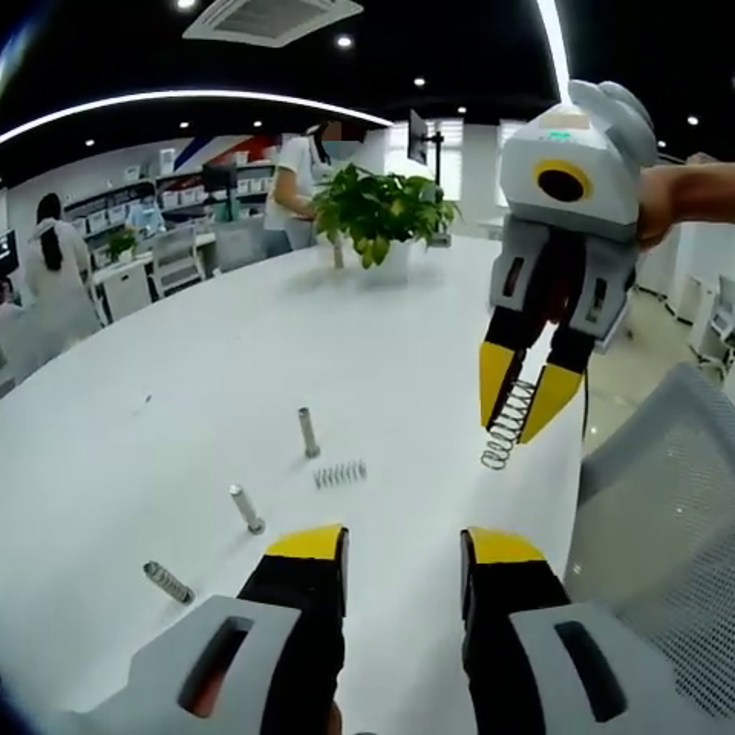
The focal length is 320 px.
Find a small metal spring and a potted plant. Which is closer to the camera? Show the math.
Small metal spring: pixel (342, 473), depth ≈ 30.9 cm
Potted plant: pixel (385, 213), depth ≈ 70.4 cm
Comparison: 30.9 < 70.4
Closer to the camera: small metal spring
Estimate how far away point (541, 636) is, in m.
0.047
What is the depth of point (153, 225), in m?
2.755
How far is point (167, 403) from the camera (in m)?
0.385
